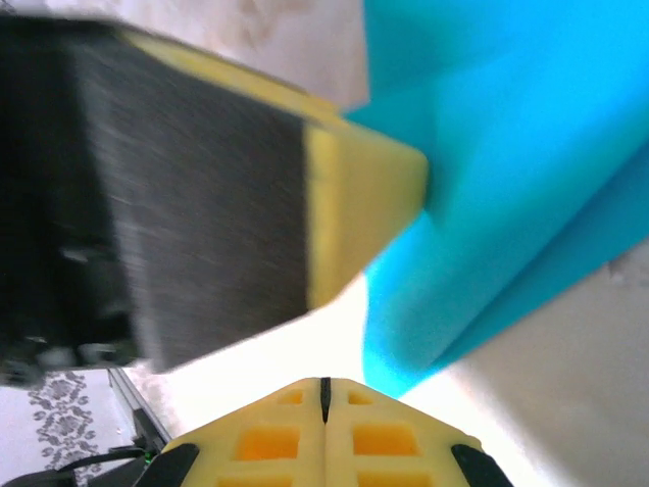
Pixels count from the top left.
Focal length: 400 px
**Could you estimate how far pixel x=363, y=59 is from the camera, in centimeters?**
10.6cm

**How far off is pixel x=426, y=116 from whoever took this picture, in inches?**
3.6in

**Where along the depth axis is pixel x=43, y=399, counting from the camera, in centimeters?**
57.8cm

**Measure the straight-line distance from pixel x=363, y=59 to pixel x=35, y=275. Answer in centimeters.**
8.9cm

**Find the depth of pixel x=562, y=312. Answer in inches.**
3.0in

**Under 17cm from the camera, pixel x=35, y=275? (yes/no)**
yes

